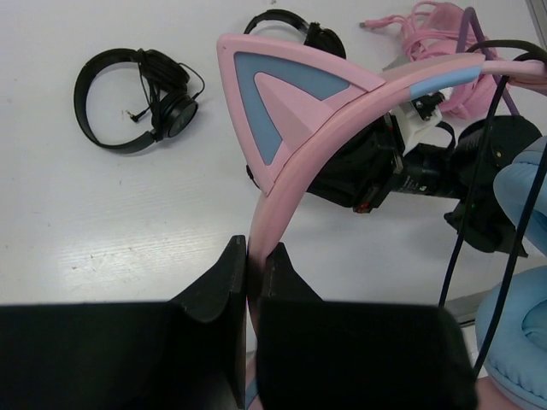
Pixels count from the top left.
**Question:** Which is more close to camera, the spot at pixel column 382, row 59 or the spot at pixel column 206, row 181?
**Answer:** spot at pixel column 206, row 181

**Question:** Which is more close to camera, the spot at pixel column 318, row 99 or the spot at pixel column 349, row 205?
**Answer:** spot at pixel column 318, row 99

**Question:** Which is more close to camera, the spot at pixel column 326, row 167 or the spot at pixel column 438, row 259?
**Answer:** spot at pixel column 326, row 167

**Question:** Can you measure the spot at pixel column 438, row 259 to the spot at pixel column 206, row 181? [cm] Just the number.
**Answer:** 39.0

**Question:** Estimate, in the real 3D scene, the distance from the spot at pixel column 382, row 59 to the spot at pixel column 438, row 266. [cm] Just the number.
**Answer:** 36.9

**Question:** Find the depth of the spot at pixel column 438, row 266. [cm] Just the number.
**Answer:** 53.9

